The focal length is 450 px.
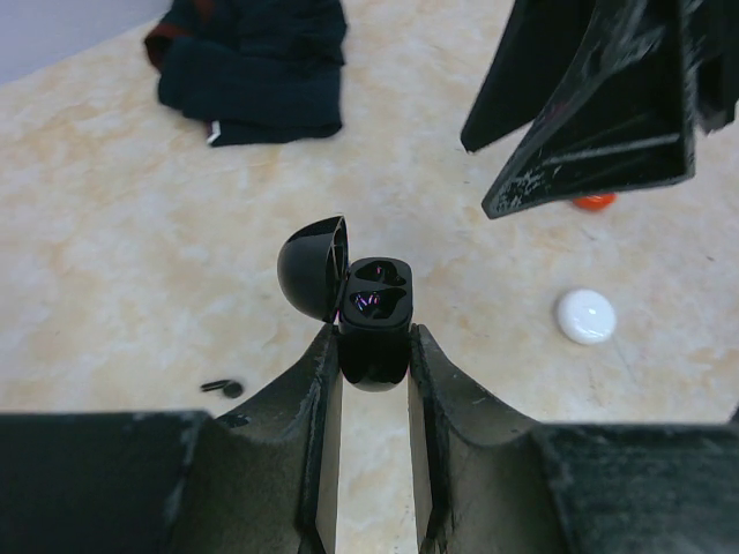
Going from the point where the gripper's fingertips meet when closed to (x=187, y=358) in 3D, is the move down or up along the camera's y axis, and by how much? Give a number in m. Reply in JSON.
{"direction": "down", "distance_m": 0.044}

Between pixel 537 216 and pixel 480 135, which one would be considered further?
pixel 537 216

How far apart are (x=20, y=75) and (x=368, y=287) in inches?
21.27

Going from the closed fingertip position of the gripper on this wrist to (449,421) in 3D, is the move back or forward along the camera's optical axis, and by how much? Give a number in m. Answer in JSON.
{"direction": "back", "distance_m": 0.074}

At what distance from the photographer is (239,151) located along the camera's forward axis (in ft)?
1.464

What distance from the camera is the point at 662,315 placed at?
406 millimetres

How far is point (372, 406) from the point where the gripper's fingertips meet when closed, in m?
0.216

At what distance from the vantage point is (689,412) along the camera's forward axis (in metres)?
0.369

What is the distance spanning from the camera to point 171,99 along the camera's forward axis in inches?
17.25

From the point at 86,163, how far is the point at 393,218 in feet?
0.976

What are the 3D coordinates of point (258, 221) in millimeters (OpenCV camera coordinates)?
(-107, -52, 413)

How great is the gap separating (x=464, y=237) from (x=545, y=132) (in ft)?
0.846

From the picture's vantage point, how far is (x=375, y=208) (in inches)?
16.94

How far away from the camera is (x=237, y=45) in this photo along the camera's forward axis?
456mm

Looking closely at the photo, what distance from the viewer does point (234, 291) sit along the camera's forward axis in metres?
0.381

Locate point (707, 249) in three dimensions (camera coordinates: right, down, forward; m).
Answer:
(0.329, -0.028, 0.442)

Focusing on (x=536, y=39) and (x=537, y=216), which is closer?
(x=536, y=39)

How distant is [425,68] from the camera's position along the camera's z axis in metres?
0.521

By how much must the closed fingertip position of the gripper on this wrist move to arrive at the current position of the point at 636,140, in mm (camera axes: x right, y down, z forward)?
(95, -69, 14)

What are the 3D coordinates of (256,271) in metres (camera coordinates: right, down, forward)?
(-0.103, -0.005, 0.391)

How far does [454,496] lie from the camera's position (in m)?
0.065

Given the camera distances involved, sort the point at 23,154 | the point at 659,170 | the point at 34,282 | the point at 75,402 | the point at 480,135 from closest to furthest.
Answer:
the point at 659,170, the point at 480,135, the point at 75,402, the point at 34,282, the point at 23,154

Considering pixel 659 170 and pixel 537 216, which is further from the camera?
pixel 537 216

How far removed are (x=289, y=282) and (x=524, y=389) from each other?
294 millimetres

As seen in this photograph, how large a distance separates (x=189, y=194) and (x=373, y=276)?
337mm

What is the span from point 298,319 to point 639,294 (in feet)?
1.018

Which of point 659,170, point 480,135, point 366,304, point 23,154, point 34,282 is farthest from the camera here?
point 23,154
